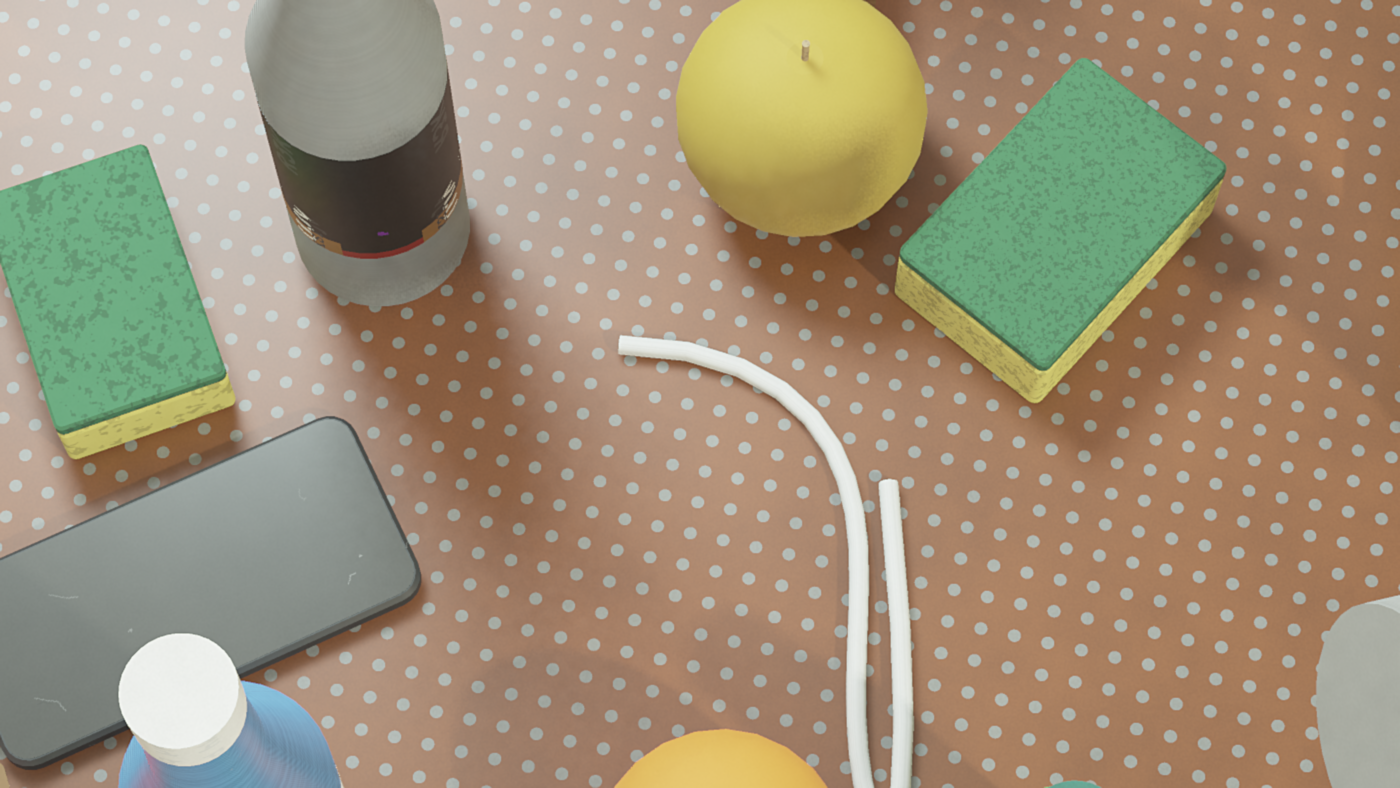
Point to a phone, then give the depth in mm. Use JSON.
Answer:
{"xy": [198, 567], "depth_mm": 1086}

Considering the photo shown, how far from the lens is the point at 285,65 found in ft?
3.241

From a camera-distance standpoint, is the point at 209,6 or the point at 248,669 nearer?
the point at 248,669

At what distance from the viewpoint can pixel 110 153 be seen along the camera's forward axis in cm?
114.9

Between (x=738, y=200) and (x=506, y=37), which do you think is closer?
(x=738, y=200)

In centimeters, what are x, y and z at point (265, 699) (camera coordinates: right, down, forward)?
(-11.9, 8.4, 91.3)

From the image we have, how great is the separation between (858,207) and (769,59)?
5.8 centimetres

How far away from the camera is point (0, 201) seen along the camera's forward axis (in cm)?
111.0

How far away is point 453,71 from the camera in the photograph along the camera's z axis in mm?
1161

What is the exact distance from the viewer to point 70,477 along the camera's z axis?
3.629ft

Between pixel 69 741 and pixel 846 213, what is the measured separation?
11.95 inches

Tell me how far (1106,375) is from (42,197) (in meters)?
0.360

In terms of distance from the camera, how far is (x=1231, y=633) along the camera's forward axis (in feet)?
3.569

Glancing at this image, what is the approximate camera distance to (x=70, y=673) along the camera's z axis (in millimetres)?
1073

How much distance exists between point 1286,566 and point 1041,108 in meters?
0.173

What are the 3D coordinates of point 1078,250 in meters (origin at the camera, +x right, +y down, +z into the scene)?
(0.125, -0.047, 1.099)

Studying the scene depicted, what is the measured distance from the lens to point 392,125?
100.9 cm

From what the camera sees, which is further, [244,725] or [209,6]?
[209,6]
